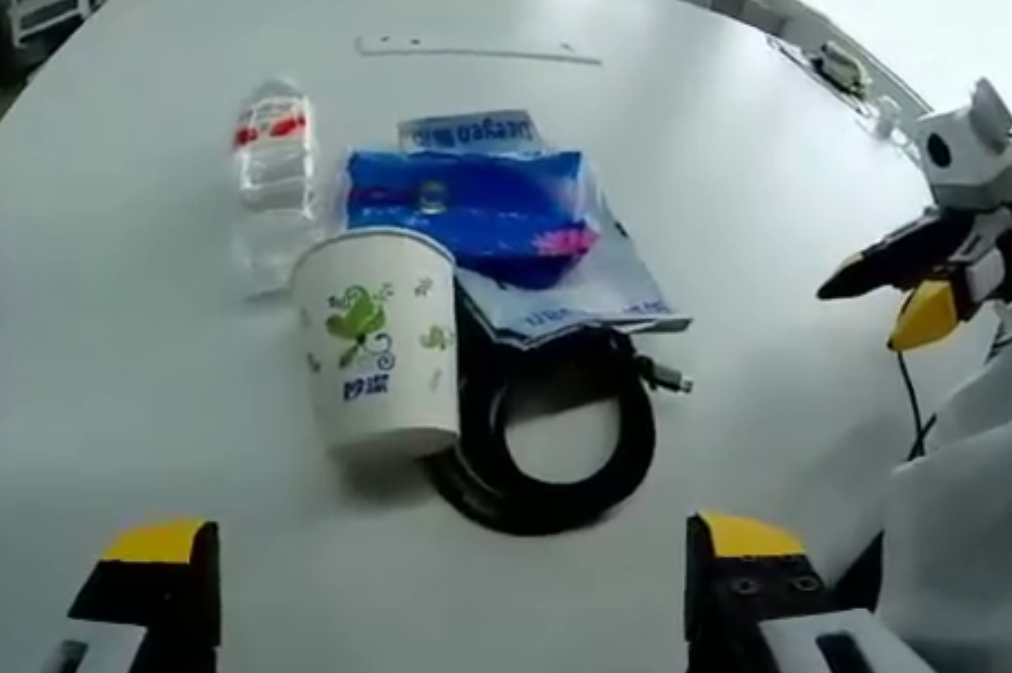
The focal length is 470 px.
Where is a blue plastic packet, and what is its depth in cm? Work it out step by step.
Pixel: (511, 210)
Edges: (346, 217), (587, 221)
Apparent size = √((587 − 346)² + (221 − 217)²) = 241 px
Actual size ≈ 12.9 cm
Distance from the camera = focal length × actual size ÷ apparent size = 470 × 12.9 ÷ 241 = 25.2 cm
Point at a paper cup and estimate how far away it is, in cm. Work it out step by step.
Pixel: (373, 288)
Edges: (305, 345), (455, 341)
Apparent size = √((455 − 305)² + (345 − 341)²) = 150 px
Actual size ≈ 5.7 cm
Distance from the camera = focal length × actual size ÷ apparent size = 470 × 5.7 ÷ 150 = 17.9 cm
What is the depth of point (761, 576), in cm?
6.4
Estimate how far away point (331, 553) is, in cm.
17.1
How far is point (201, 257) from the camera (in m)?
0.247
